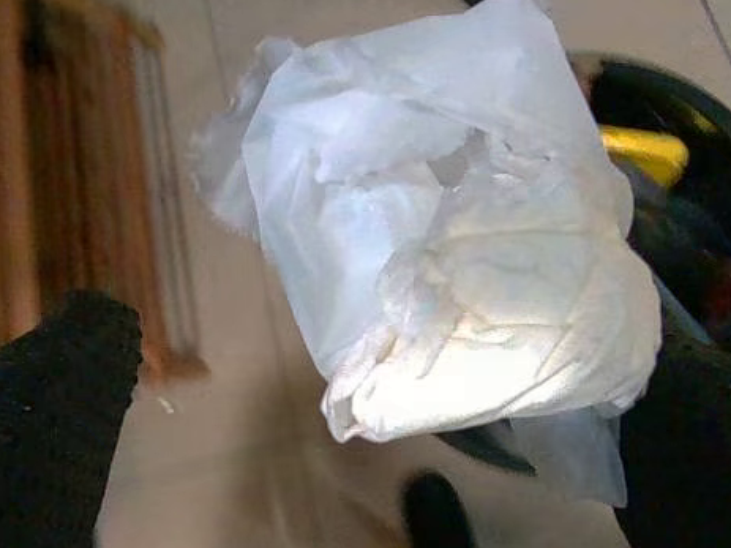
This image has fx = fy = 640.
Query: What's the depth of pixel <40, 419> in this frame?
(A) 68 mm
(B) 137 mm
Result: A
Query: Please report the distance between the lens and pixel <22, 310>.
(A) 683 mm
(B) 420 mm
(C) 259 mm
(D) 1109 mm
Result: A
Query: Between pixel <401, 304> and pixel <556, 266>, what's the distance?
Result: 18 mm
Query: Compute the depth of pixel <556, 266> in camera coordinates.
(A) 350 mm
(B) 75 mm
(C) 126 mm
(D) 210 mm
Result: B
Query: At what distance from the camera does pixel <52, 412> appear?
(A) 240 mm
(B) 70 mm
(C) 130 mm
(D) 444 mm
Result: B
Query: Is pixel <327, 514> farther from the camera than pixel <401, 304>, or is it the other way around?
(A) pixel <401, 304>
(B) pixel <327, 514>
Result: B
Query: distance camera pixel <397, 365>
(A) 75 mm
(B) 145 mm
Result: A
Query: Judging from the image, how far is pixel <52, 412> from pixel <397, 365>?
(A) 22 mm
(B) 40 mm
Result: B
